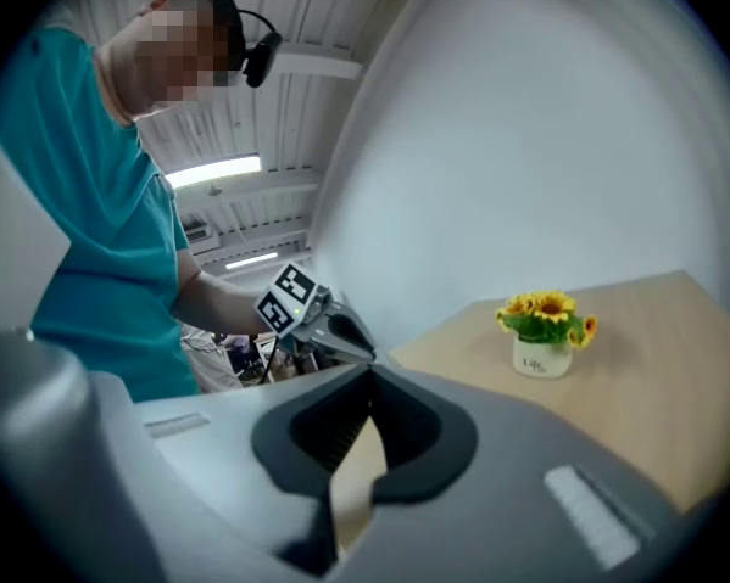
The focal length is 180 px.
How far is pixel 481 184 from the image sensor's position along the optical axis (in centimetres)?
68.8

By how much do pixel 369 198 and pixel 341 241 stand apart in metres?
0.943

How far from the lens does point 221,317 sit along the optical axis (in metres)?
0.293

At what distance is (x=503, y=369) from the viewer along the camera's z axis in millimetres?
334

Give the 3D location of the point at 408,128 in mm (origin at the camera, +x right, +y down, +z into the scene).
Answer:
(270, -1012, 889)

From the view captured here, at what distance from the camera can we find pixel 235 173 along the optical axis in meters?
1.170

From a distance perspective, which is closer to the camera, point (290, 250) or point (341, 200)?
point (341, 200)

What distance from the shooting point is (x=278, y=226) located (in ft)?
11.248

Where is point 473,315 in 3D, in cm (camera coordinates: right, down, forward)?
(47.7, 11.1, 74.1)

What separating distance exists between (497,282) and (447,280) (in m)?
0.325

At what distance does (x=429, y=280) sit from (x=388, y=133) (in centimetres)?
109.8

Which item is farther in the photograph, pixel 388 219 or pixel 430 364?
pixel 388 219

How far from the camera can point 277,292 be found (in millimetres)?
230

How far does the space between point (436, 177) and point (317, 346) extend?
106.3 centimetres

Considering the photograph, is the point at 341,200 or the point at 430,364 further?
the point at 341,200

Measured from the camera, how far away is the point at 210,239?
2.459 meters

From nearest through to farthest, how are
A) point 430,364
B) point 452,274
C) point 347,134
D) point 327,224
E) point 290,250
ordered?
point 430,364, point 452,274, point 347,134, point 327,224, point 290,250

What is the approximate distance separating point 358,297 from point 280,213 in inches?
88.78

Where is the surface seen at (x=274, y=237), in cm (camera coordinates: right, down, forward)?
(-186.6, -109.3, 349.7)

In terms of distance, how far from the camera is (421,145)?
2.883ft

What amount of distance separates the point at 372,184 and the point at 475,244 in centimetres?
102.3

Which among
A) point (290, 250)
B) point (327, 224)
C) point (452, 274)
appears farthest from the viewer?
point (290, 250)

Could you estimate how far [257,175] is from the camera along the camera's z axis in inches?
74.16
